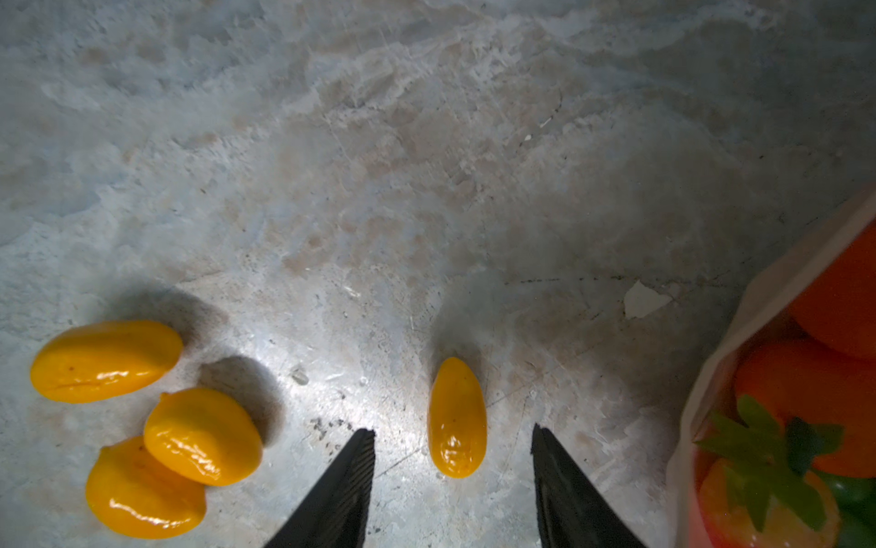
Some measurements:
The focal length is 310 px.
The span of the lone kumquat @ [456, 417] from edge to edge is 2.1 cm.
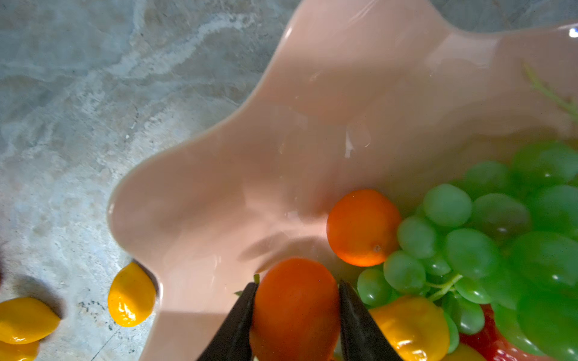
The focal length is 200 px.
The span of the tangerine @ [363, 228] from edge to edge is 3.9 cm.
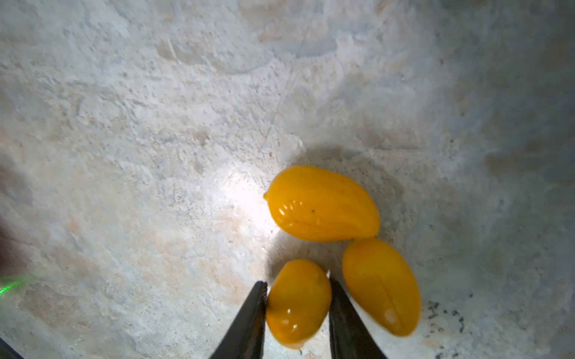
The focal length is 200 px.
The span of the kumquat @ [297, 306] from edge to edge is 2.4 cm.
